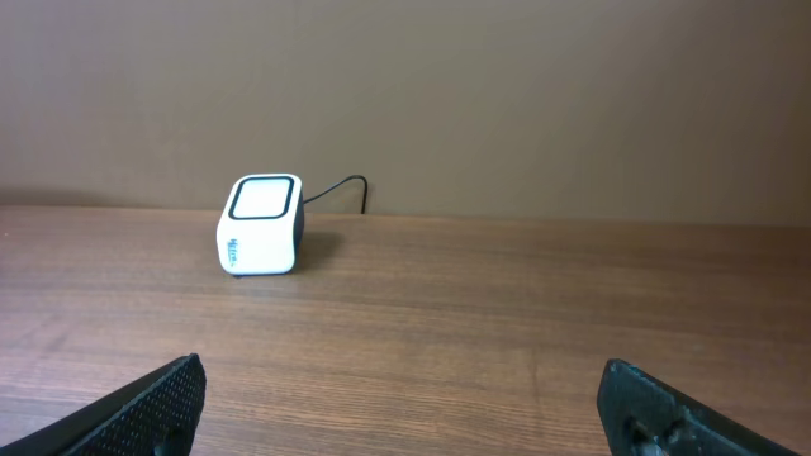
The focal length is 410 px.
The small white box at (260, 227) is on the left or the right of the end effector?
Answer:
left
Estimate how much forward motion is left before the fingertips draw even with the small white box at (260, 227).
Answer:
35.6 centimeters
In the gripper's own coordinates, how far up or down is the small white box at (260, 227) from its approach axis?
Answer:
12.6 centimeters down
